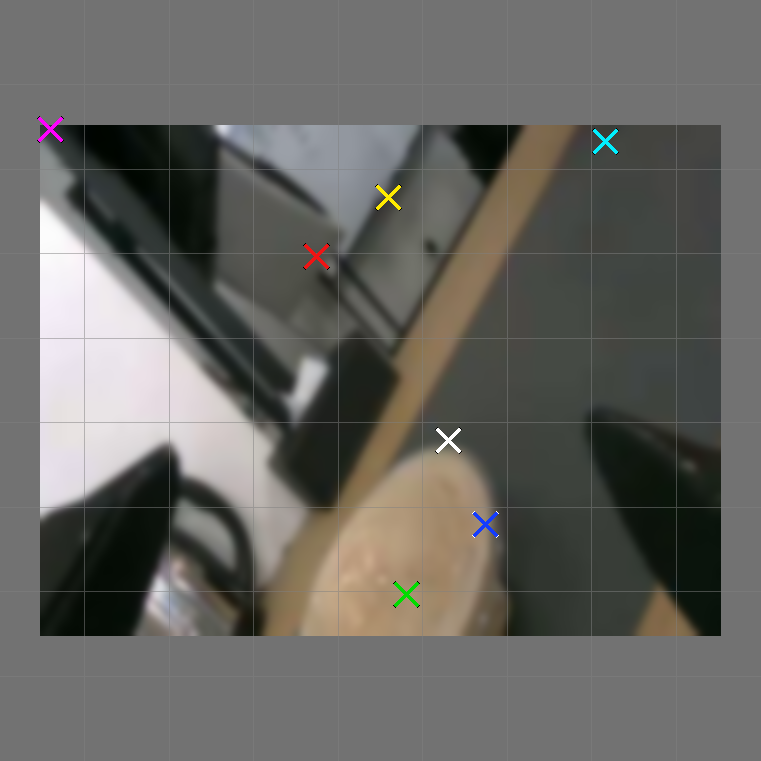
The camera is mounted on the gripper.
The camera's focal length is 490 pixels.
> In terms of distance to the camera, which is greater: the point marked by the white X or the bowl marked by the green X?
point marked by the white X
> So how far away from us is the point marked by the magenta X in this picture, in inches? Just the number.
32
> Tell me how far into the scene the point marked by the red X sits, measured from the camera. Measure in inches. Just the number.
76
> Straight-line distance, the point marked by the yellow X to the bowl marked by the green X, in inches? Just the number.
125
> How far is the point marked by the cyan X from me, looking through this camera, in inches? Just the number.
24
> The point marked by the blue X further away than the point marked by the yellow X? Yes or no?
no
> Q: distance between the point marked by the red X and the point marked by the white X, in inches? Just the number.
60
